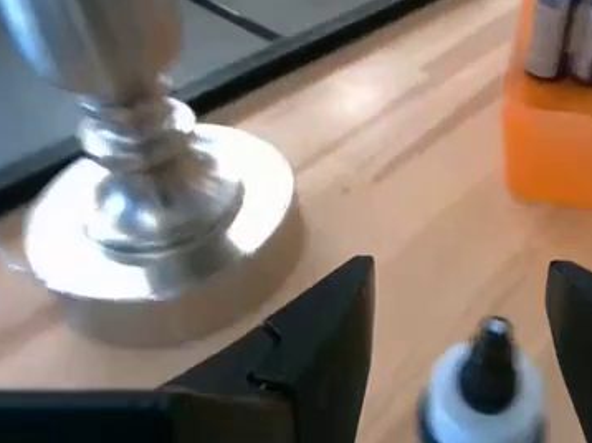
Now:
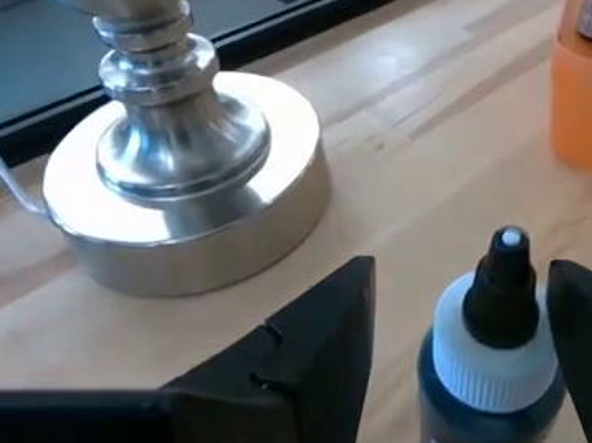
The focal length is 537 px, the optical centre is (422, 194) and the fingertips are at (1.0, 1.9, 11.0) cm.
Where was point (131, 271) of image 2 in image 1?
[118, 325]
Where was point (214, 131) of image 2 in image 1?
[193, 189]
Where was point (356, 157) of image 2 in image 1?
[325, 202]
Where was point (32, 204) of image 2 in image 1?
[12, 262]
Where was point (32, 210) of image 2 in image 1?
[14, 269]
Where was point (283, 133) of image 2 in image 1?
[256, 183]
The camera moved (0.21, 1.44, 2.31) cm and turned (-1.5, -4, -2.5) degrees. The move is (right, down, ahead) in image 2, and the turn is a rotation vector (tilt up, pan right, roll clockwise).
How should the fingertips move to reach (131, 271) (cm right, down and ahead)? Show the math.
Same point in image 1: (118, 325)
Lens distortion: small
With the camera's turn undone = (118, 325) rotated by (1.5, 4, 2.5) degrees = (162, 294)
Shift in x = 162 − 131 = 31 px
Pixels from centre = 162 − 422 = -260 px
Depth = (focal length × move right − pixels from centre × move ahead) / shift = (537 × 0.21 − (-260) × 2.31) / 31 = (112.77 − (-600.6)) / 31 = 713.37 / 31 = 23.0 cm
Right of the camera = (x − centre x) × depth / focal length = (131 − 422) × 23.0 / 537 = -12.5 cm
Down from the camera = (y − centre y) × depth / focal length = (271 − 194) × 23.0 / 537 = 3.3 cm
From the fingertips = (right, down, depth) − fingertips = (-12.5, 3.3, 23.0) − (1.0, 1.9, 11.0) = (-13.5, 1.4, 12.0) cm
Would the fingertips close on that exact spot? no
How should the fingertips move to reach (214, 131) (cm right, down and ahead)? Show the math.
Same point in image 1: (193, 189)
Lens distortion: small
With the camera's turn undone = (193, 189) rotated by (1.5, 4, 2.5) degrees = (237, 166)
Shift in y = 166 − 131 = 35 px
Pixels from centre = 166 − 194 = -28 px
Depth = (focal length × move down − pixels from centre × move ahead) / shift = (537 × 1.44 − (-28) × 2.31) / 35 = (773.28 − (-64.68)) / 35 = 837.96 / 35 = 23.9 cm
Right of the camera = (x − centre x) × depth / focal length = (214 − 422) × 23.9 / 537 = -9.3 cm
Down from the camera = (y − centre y) × depth / focal length = (131 − 194) × 23.9 / 537 = -2.8 cm
From the fingertips = (right, down, depth) − fingertips = (-9.3, -2.8, 23.9) − (1.0, 1.9, 11.0) = (-10.3, -4.7, 12.9) cm
Would the fingertips close on that exact spot? no
